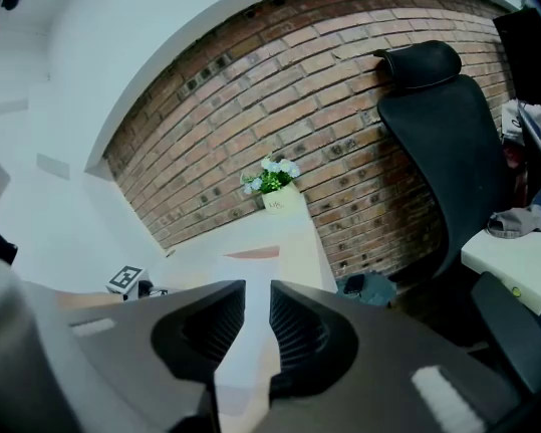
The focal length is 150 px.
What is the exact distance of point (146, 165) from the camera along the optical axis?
1.865 ft

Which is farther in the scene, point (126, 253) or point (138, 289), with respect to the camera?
point (126, 253)

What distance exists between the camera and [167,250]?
2.636 feet

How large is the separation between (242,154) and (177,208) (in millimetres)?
427

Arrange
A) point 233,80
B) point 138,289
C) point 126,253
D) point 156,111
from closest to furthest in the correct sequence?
1. point 138,289
2. point 233,80
3. point 156,111
4. point 126,253

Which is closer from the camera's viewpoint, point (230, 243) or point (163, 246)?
point (230, 243)

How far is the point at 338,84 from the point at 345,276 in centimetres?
84.6

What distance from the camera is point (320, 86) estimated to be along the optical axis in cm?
38.0

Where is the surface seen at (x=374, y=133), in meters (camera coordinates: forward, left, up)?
(0.425, -0.362, 0.277)

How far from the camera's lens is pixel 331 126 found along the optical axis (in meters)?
0.438

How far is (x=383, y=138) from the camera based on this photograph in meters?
0.427

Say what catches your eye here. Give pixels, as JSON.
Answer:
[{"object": "office chair", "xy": [438, 154]}]

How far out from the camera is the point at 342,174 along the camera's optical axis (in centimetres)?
51.1

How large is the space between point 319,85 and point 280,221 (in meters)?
0.452

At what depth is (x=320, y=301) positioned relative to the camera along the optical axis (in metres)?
0.073

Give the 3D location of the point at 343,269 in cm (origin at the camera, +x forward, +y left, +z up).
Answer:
(72.4, -37.3, -27.2)

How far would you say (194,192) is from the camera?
24.01 inches

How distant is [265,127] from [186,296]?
523mm
